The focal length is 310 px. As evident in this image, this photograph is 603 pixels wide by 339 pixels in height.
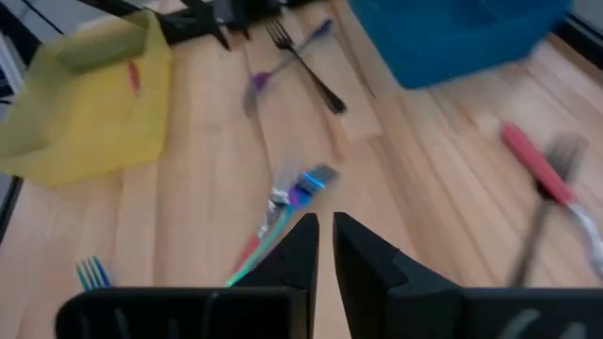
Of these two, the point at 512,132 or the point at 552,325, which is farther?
the point at 512,132

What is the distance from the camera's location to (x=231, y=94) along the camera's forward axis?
1.402 feet

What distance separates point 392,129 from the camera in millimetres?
346

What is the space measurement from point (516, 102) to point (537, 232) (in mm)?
155

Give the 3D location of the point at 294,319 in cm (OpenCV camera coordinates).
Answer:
(-0.1, 2.0, 4.2)

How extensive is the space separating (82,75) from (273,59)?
0.339m

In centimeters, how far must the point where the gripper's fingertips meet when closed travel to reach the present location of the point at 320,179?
20.1

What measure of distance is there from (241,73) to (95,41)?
257 millimetres

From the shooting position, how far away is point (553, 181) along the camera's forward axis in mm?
272

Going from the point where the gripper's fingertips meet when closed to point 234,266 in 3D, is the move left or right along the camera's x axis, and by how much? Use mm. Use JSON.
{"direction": "left", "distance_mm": 72}

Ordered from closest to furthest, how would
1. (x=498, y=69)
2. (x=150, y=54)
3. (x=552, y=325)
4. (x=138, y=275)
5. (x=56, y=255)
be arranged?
(x=552, y=325)
(x=138, y=275)
(x=56, y=255)
(x=498, y=69)
(x=150, y=54)

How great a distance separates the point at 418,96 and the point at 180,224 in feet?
1.020

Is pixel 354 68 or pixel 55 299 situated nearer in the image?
pixel 55 299

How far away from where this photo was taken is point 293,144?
35.9cm

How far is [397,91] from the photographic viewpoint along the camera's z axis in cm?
37.6

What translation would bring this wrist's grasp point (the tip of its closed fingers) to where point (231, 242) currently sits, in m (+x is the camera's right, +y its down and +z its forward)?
(-0.078, 0.053, 0.196)

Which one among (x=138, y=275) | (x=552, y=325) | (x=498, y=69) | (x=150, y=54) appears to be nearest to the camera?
(x=552, y=325)

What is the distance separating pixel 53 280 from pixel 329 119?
34.8 centimetres

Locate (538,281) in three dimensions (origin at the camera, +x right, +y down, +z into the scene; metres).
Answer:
(0.191, 0.087, 0.241)

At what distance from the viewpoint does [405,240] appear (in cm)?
27.7

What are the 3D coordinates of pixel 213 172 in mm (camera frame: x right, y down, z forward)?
(-100, 2, 357)

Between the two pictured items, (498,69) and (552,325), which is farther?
(498,69)

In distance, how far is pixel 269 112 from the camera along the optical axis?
395 millimetres

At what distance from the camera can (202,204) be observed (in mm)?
336

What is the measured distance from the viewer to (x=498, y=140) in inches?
12.39

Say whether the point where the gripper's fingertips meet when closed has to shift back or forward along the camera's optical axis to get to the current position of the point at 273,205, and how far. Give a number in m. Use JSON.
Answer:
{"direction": "forward", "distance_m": 0.207}

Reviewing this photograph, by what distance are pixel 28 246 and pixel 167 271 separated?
18.6 centimetres
